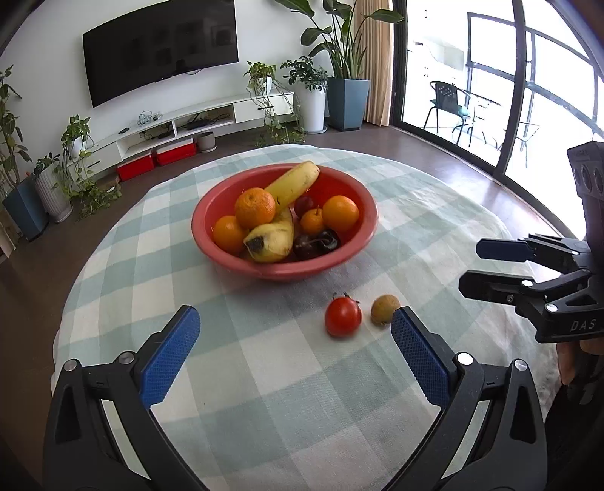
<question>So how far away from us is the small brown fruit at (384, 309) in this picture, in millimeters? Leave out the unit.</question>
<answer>183</answer>
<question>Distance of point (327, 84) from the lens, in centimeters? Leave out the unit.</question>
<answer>184.4</answer>
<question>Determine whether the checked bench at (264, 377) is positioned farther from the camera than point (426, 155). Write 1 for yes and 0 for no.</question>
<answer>0</answer>
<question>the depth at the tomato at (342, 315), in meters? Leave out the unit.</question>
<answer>0.174</answer>
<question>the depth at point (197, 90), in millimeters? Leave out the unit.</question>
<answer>1603</answer>
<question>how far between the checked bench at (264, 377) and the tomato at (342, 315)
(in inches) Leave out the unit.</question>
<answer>3.2</answer>
